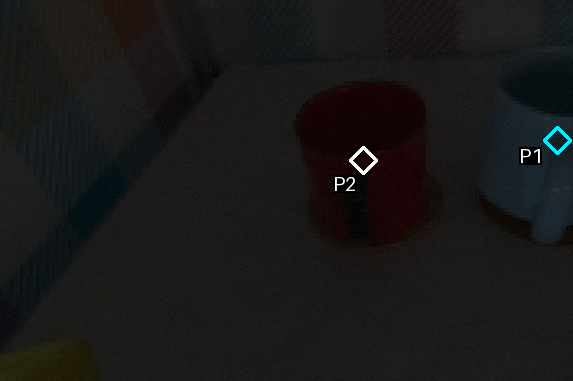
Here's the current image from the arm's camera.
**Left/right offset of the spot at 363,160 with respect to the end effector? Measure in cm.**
I'd say 1.9 centimeters right.

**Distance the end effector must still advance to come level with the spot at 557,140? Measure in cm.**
19.1 centimeters along the approach axis.

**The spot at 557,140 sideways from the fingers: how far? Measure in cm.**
Probably 13.0 centimeters right.

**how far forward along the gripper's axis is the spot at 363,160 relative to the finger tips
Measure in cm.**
Estimated 19.5 centimeters.

